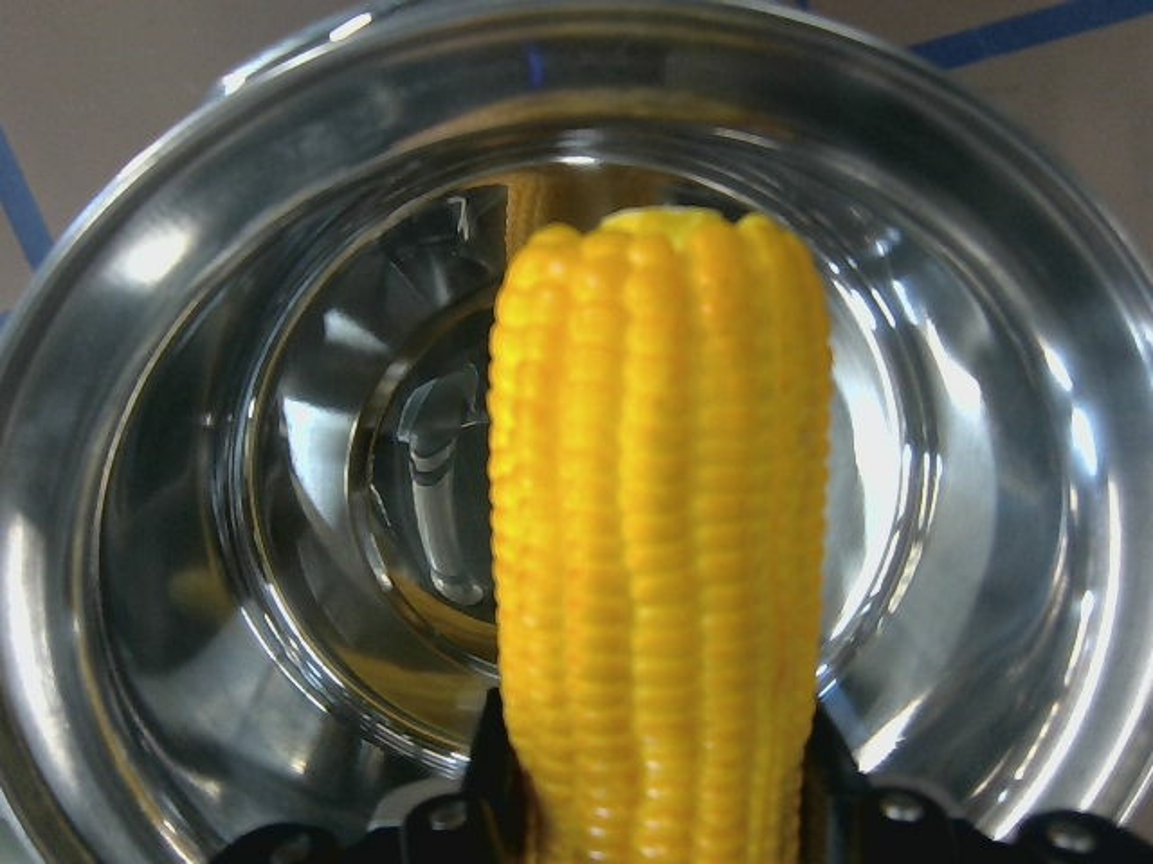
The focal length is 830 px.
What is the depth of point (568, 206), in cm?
18.2
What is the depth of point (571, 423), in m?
0.11
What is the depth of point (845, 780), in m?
0.12
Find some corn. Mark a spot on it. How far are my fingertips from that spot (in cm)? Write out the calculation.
Where the fingertips would meet: pixel (645, 733), depth: about 16.0 cm
Corn: pixel (662, 378), depth: about 10.6 cm
Ahead = object depth - fingertip depth = 10.6 - 16.0 = -5.4 cm
Right of the fingertips: about -0.2 cm
Down from the fingertips: about -6.5 cm
Distance = sqrt(ahead^2 + right^2 + down^2) = sqrt((-5.4)^2 + (-0.2)^2 + (-6.5)^2) = 8.5 cm
